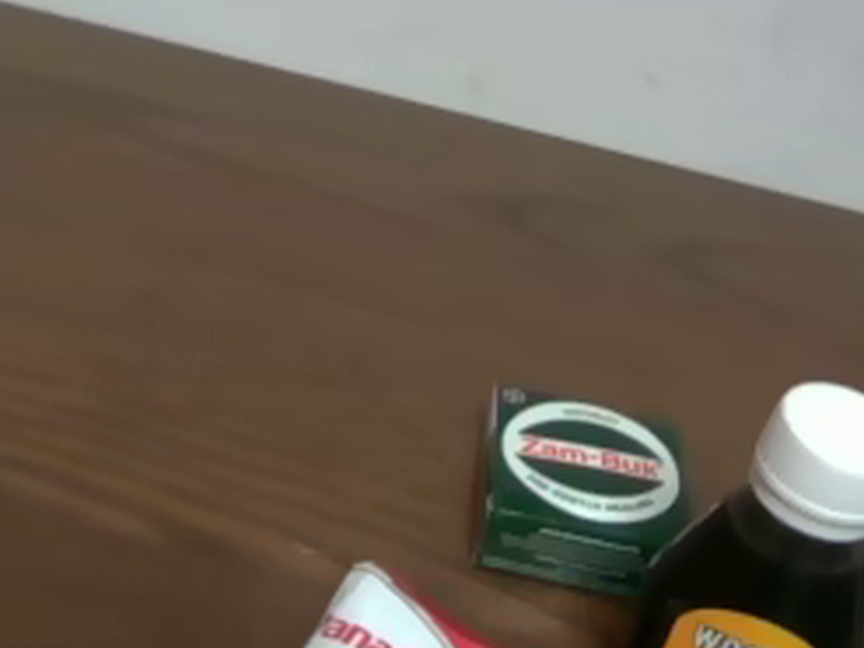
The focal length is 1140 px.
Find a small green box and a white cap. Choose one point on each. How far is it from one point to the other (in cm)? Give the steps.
Small green box: pixel (589, 499), depth: about 33.5 cm
White cap: pixel (830, 474), depth: about 23.0 cm
Difference across the image: about 4.3 cm
Depth difference = 33.5 - 23.0 = 10.5 cm
Straight-line distance = sqrt(difference across the image^2 + depth difference^2) = sqrt(4.3^2 + 10.5^2) = 11.3 cm
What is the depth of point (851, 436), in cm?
23.7
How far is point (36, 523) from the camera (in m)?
0.32
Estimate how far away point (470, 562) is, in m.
0.34
